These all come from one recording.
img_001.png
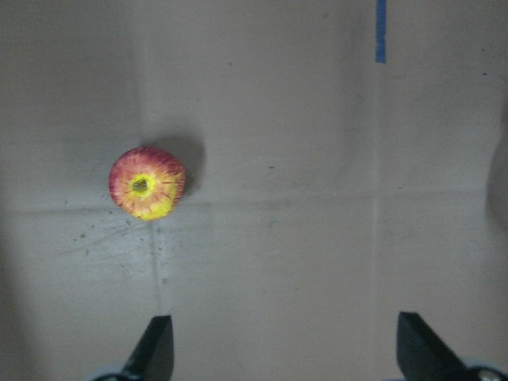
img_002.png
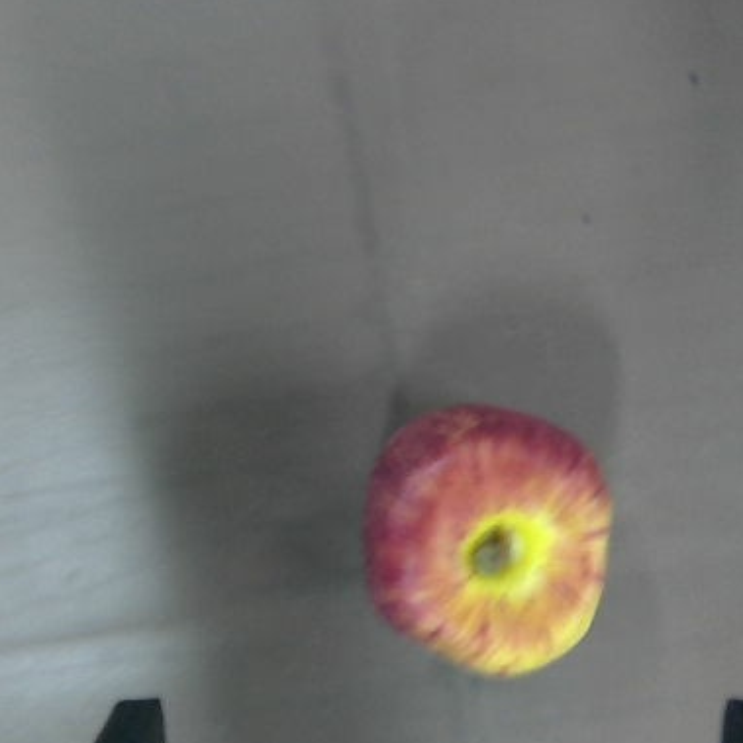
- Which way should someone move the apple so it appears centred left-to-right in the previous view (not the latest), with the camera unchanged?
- Right.
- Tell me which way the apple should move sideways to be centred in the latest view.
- Left.
